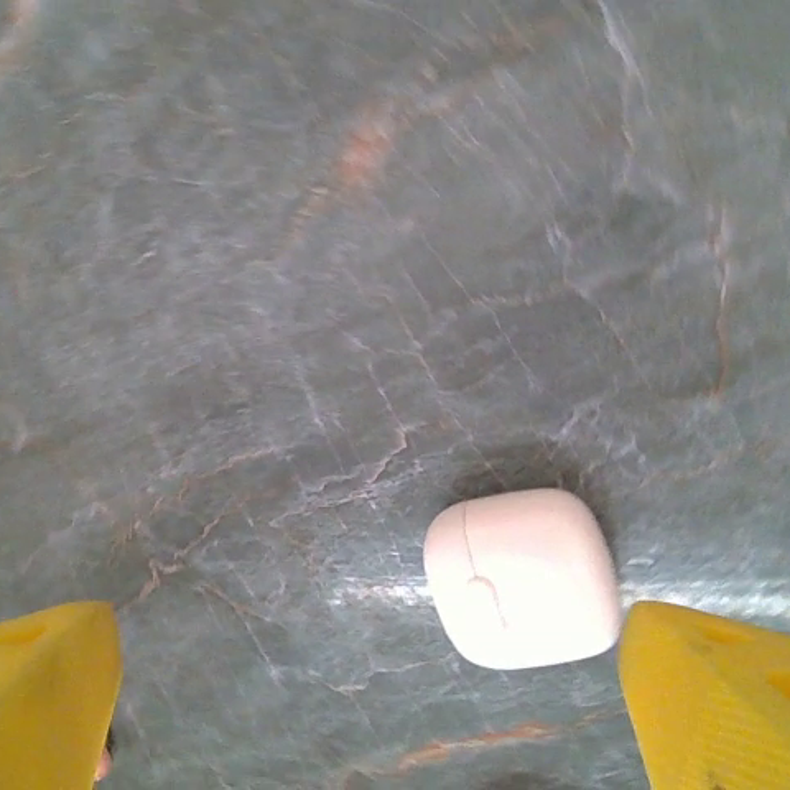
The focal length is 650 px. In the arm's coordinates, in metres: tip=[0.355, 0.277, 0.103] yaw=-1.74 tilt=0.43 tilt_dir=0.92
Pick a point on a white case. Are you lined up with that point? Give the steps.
White case: pixel (522, 576)
Spot straight below the gripper: (489, 447)
Gap right in the image ≈ 0.013 m
Gap up in the image ≈ -0.024 m
Image right, in the arm's axes = (cos(yaw), sin(yaw)) = (cos(-1.74), sin(-1.74)) = (-0.168, -0.986)
Image up, in the arm's axes = (-sin(yaw), cos(yaw)) = (0.986, -0.168)
Move = gap right × image right + gap up × image up = 0.013 × (-0.168, -0.986) + (-0.024) × (0.986, -0.168) = (-0.026, -0.009) m
Target = tip + move = (0.355, 0.277) + (-0.026, -0.009) = (0.329, 0.268) m
Length of the move = √((-0.026)² + (-0.009)²) = 0.028 m
Lined up (within 0.02 m)? 0.028 ≥ 0.02, so no
